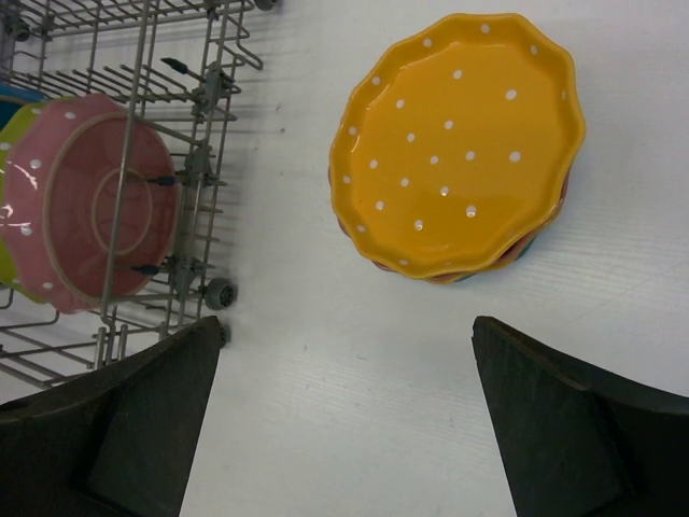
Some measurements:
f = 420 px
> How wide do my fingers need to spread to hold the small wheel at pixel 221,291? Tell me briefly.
I'd put it at 3.4 cm.
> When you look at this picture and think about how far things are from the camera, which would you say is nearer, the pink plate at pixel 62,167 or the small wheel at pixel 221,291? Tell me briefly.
I'd say the pink plate.
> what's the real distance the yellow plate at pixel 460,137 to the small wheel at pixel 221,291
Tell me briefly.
I'd say 28.1 cm.
